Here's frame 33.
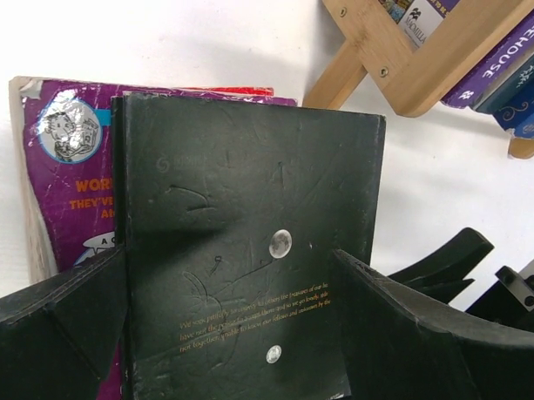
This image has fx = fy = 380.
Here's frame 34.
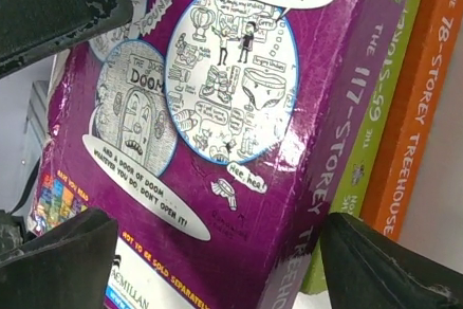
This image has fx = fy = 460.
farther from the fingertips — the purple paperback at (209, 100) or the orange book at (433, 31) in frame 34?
orange book
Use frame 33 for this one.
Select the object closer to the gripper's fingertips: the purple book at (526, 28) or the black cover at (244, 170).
black cover
